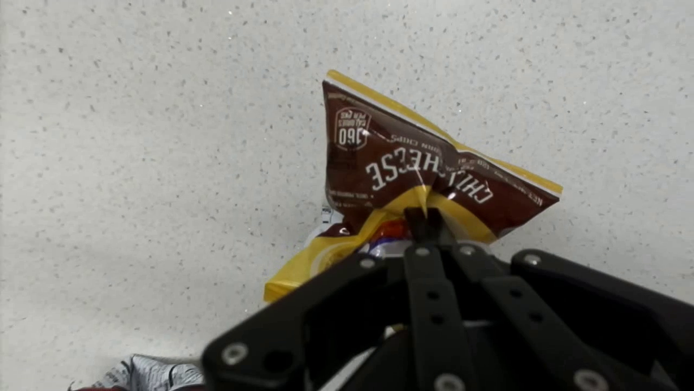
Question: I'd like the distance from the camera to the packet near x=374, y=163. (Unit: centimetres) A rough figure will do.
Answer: Approximately 17 centimetres.

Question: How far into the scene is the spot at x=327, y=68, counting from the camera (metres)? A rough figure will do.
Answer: It's roughly 0.26 metres from the lens.

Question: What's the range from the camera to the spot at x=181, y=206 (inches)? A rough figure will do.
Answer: It's 11 inches away.

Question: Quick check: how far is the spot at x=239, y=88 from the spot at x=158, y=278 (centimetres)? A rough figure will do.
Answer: Just about 16 centimetres.

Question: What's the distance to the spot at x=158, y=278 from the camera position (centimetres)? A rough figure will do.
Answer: I'd estimate 30 centimetres.

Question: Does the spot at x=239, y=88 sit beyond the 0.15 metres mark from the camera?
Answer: Yes.

